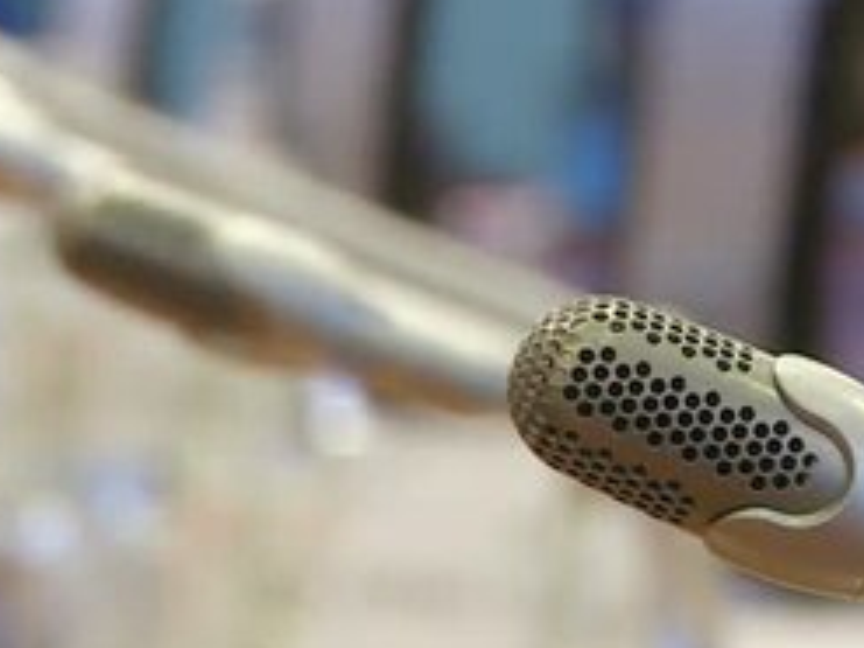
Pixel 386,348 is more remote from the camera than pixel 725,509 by 9.0 centimeters.
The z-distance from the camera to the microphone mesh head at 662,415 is 47.3 centimeters.
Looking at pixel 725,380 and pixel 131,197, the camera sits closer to pixel 725,380.
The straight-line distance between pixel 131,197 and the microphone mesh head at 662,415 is 12.2 centimeters.
